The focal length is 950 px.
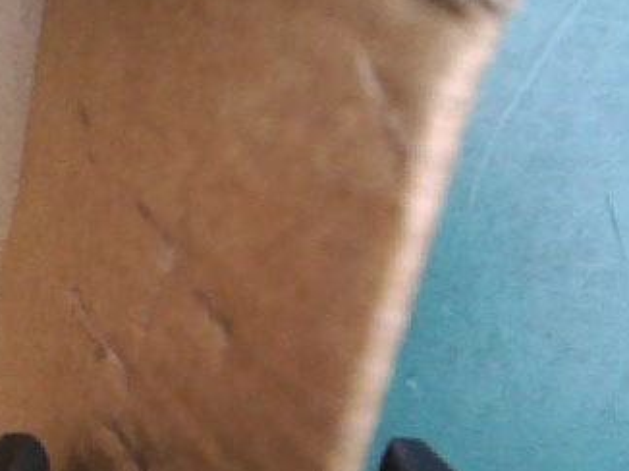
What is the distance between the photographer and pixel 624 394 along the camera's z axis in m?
0.185

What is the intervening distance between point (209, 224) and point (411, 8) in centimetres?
3.4

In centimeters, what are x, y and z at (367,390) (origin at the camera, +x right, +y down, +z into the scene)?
(0.5, 1.4, 8.9)

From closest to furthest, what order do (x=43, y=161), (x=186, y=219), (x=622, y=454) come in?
(x=186, y=219), (x=43, y=161), (x=622, y=454)

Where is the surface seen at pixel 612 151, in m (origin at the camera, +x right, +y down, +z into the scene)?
(0.051, -0.015, 0.175)

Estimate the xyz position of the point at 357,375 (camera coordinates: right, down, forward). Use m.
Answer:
(0.004, 0.013, 0.089)

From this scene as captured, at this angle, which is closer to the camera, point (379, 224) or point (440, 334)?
point (379, 224)

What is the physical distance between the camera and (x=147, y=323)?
0.378ft

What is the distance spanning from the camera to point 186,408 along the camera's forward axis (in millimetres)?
106

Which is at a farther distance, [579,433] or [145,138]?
[579,433]

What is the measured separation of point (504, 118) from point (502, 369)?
0.153ft

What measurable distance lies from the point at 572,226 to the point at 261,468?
0.325 feet

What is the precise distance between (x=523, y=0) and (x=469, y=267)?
47mm

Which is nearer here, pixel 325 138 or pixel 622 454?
pixel 325 138

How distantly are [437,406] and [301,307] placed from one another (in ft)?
0.318

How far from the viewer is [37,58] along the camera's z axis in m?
0.163

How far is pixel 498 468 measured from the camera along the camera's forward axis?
18.7 centimetres

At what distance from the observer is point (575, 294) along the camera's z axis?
0.591ft

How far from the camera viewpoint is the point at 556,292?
180 mm

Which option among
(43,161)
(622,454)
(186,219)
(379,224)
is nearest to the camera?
(379,224)

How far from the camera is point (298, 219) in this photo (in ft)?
0.311

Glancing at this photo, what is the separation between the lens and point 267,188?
0.099 meters

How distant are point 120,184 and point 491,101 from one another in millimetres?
74
